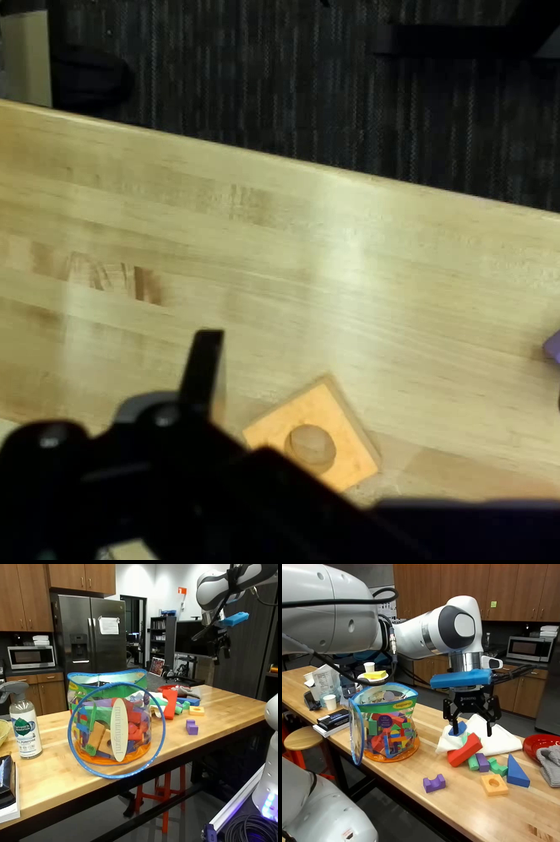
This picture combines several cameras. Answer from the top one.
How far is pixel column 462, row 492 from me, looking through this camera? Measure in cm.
45.5
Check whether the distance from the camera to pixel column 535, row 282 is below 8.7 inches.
No.
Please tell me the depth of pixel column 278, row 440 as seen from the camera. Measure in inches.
17.9
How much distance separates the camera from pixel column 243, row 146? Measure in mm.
1407
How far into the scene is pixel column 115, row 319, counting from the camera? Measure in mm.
507
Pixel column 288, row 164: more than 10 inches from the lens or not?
Yes.
